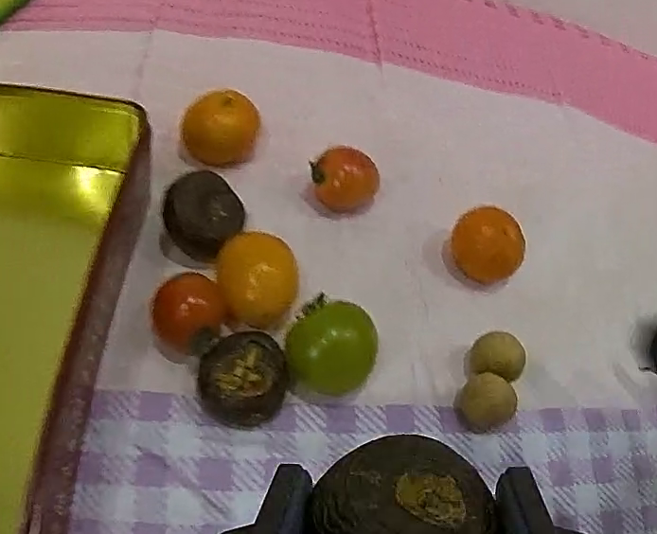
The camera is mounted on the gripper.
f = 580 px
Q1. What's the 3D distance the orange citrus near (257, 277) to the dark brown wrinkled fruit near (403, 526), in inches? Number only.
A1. 6.0

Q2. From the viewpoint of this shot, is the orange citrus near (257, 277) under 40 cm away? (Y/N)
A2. Y

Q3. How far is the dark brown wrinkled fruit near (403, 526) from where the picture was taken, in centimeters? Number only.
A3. 8.9

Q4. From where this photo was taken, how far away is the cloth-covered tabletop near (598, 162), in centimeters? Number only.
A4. 38.3

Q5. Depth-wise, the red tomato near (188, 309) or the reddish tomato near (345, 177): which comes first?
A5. red tomato

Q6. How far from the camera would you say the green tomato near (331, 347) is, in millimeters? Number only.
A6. 221

